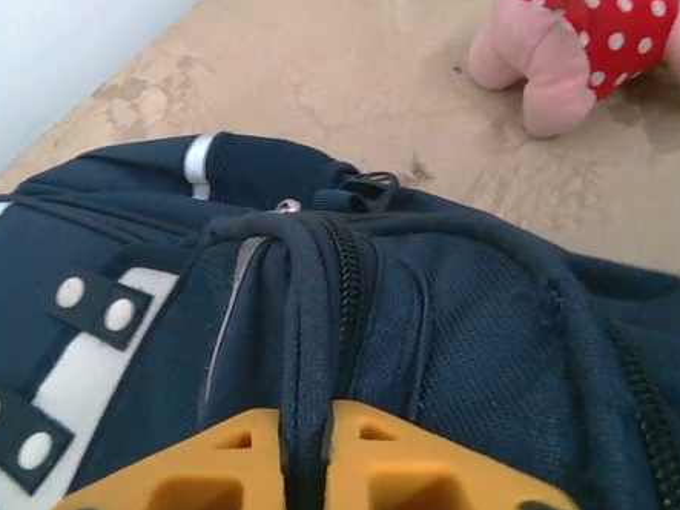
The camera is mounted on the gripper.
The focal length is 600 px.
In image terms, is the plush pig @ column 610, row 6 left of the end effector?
no
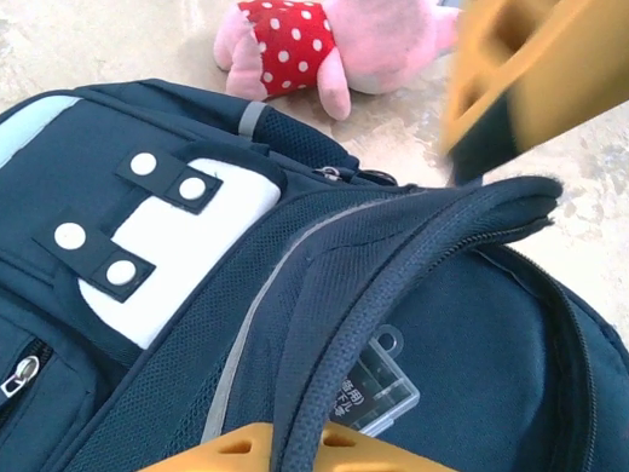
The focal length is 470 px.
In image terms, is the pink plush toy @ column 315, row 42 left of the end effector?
no
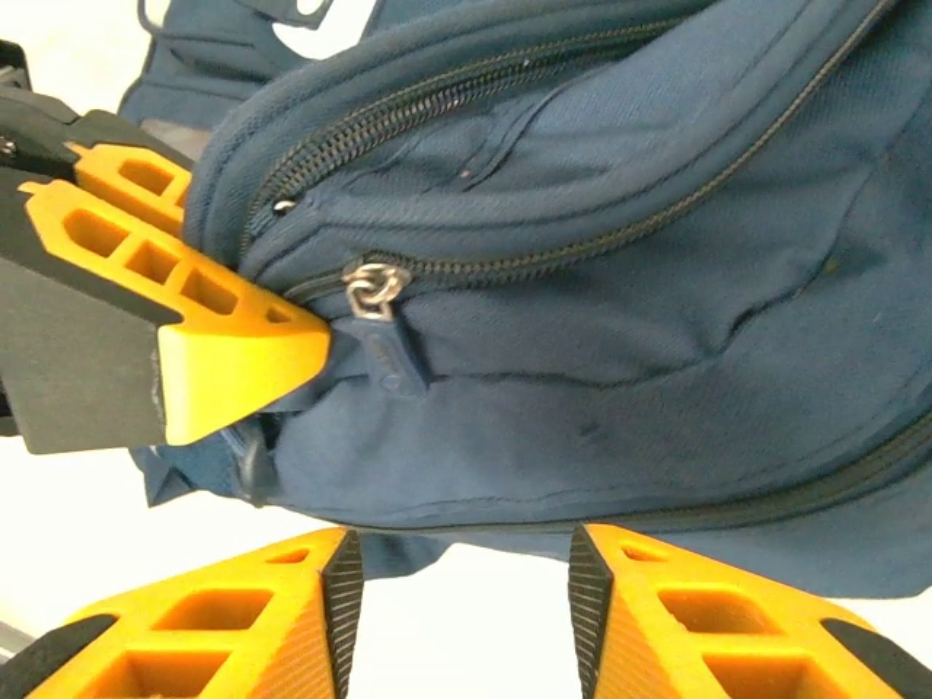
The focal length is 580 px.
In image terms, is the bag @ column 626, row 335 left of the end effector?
no
